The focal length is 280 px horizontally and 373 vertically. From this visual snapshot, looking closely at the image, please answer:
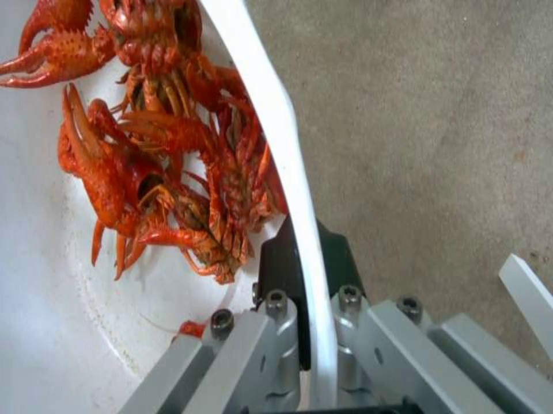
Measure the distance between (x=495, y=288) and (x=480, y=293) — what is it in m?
0.030

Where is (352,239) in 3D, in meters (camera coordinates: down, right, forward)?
(0.058, 0.186, 0.691)

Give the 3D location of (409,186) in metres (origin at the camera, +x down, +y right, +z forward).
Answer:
(-0.038, 0.304, 0.640)

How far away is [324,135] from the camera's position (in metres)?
0.677

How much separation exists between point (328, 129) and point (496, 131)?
34.7 cm

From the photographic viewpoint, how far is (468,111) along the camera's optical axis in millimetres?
592

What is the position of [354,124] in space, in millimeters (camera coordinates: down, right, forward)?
(-146, 182, 655)

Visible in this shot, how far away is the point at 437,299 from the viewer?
2.177ft

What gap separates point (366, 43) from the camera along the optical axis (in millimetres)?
625

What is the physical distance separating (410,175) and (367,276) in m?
0.209

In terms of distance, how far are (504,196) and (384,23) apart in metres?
0.378

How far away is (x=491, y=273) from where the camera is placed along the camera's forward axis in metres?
0.620

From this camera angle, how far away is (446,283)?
0.651m

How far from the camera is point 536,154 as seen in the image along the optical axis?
573 mm

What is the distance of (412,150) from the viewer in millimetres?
629

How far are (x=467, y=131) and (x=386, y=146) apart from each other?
0.164 m

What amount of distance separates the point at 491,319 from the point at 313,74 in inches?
23.10

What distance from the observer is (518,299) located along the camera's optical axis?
0.550m
